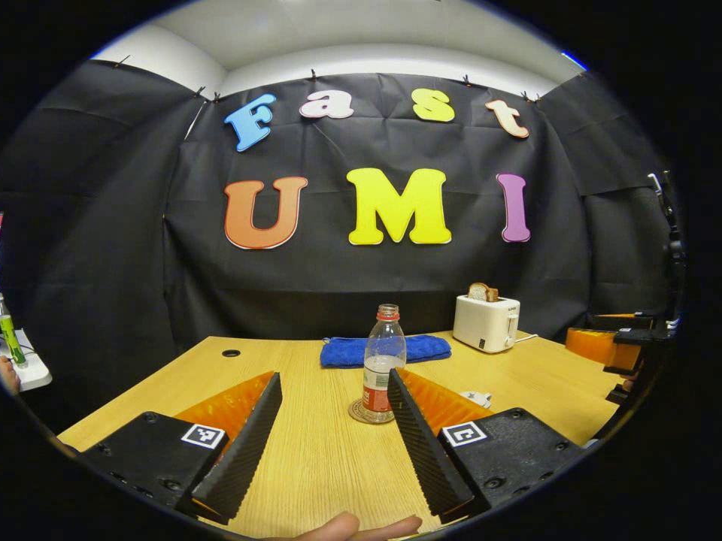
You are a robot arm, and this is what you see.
### Which lies at the greater depth: the white toaster near (485, 321) or the table near (318, 450)?
The white toaster, I'd say.

### Work out how far point (340, 330) is from the white toaster near (485, 321).
Roughly 43.7 centimeters.

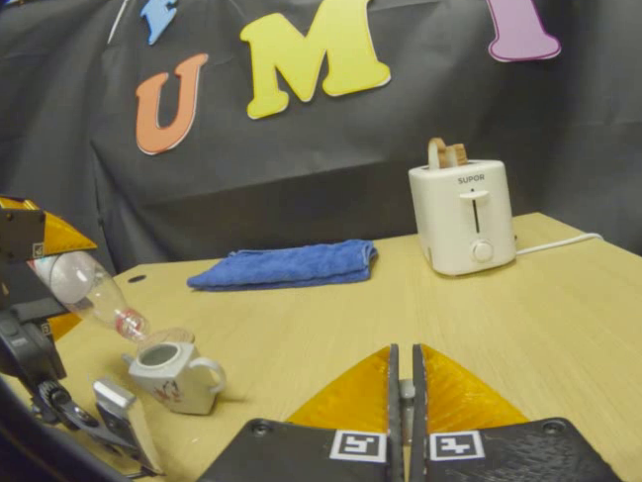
### Which lies at the greater depth: point (383, 103) or the teapot near (173, 377)?
Point (383, 103), I'd say.

### Work out how far the teapot near (173, 377) is from the white toaster near (462, 217).
Roughly 39.5 centimeters.

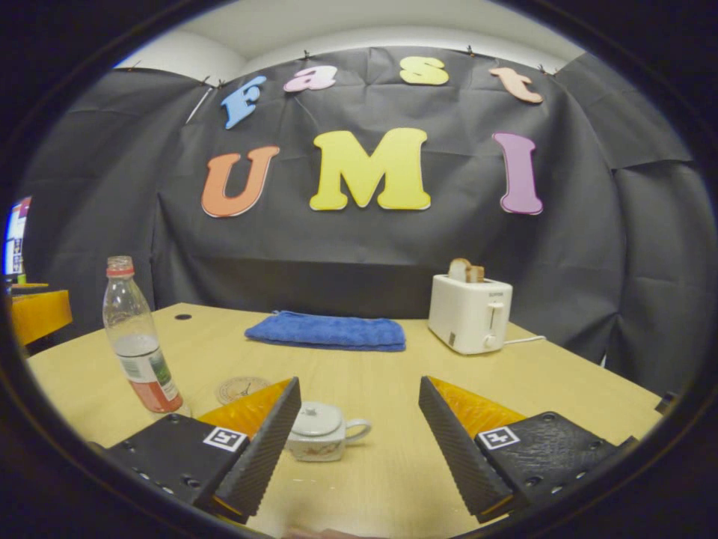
### Which lies at the greater depth: the coaster near (241, 390) or point (387, 275)?
Point (387, 275), I'd say.

### Work out how far point (385, 423) is from the teapot near (321, 433).
Roughly 12.7 centimeters.

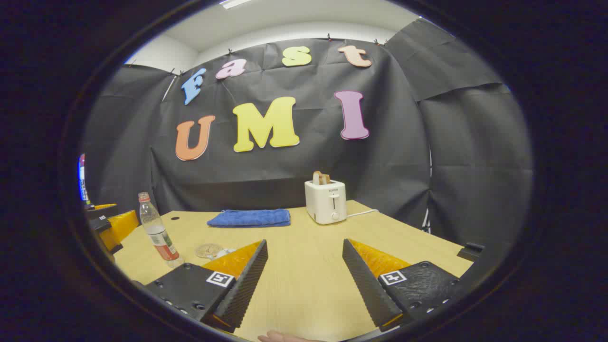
### Which lies at the greater depth: point (221, 166) or point (300, 268)?
Point (221, 166), I'd say.

### Work out how far point (326, 82) is from point (221, 166).
Roughly 84.5 centimeters.

